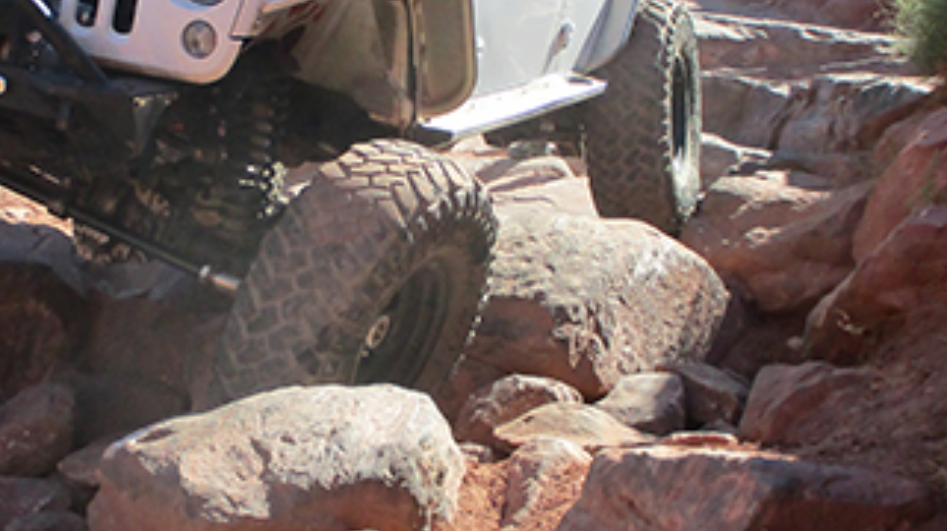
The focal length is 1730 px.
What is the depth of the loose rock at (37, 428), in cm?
507.8
